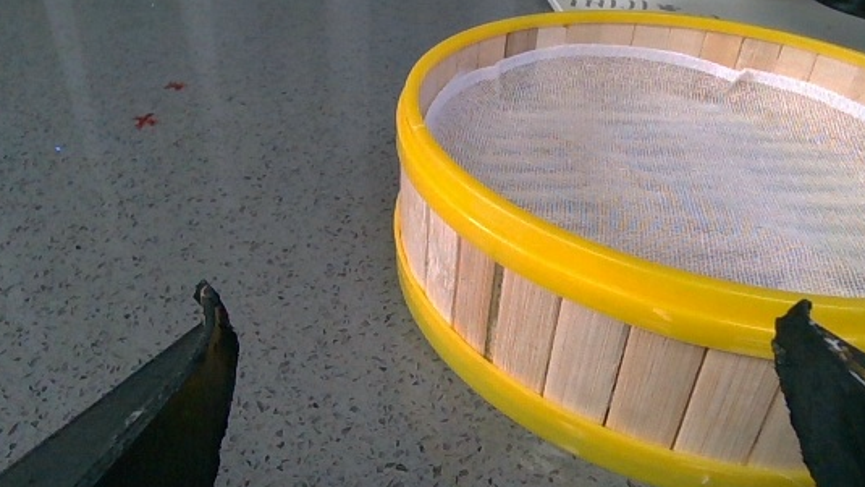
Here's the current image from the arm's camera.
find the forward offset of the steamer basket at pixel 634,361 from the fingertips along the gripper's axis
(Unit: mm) 40 mm
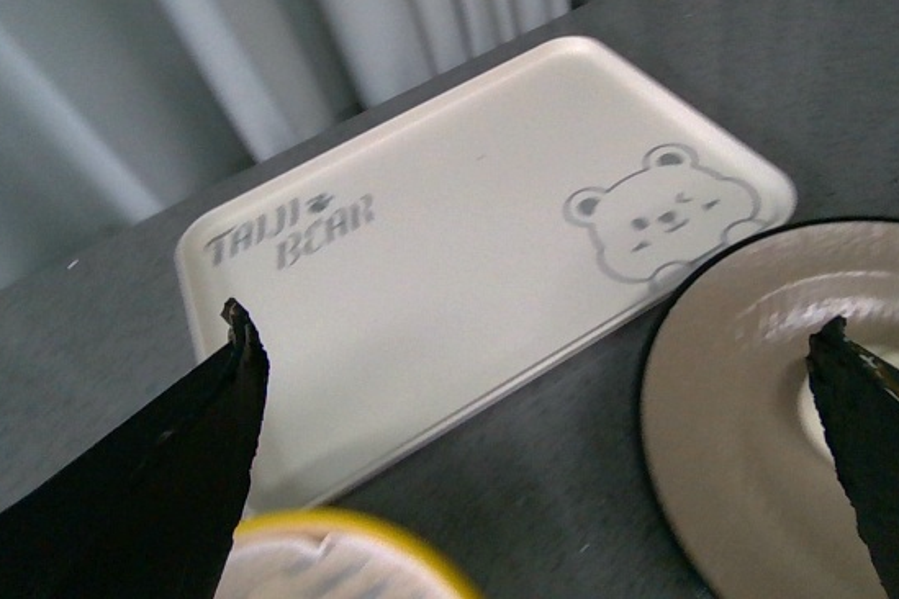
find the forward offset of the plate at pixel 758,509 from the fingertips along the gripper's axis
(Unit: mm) 99 mm
